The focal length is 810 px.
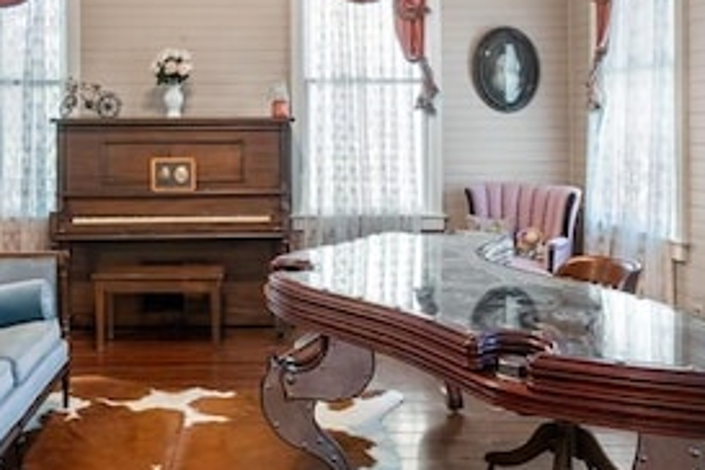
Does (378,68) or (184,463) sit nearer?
(184,463)

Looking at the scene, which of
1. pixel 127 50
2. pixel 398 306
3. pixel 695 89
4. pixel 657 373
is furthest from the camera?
pixel 127 50

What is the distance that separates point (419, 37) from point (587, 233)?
5.90 feet

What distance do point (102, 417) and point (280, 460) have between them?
97 centimetres

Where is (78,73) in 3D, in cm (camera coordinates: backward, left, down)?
(-563, 201, -118)

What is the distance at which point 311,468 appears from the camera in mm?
3310

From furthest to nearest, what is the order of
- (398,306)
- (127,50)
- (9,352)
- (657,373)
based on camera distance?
(127,50), (9,352), (398,306), (657,373)

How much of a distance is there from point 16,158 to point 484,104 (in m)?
3.46

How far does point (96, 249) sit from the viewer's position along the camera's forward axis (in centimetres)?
534

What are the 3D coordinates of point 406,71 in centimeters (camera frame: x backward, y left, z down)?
(-599, -37, -122)

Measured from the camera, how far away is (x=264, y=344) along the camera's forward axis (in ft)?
16.9

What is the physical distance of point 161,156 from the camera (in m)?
5.21

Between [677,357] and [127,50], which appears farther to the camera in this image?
[127,50]

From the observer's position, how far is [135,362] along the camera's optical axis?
15.3ft

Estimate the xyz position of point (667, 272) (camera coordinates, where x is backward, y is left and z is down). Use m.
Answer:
(-4.90, -1.73, 0.19)

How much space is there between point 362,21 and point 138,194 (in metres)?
2.13

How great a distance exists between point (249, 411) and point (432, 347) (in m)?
1.91

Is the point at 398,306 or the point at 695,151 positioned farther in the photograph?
the point at 695,151

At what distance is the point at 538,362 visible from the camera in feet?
6.51

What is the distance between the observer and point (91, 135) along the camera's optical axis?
5121 mm

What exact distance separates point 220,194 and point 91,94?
1.34 meters

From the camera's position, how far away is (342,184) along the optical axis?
596cm

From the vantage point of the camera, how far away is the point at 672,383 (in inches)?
74.5
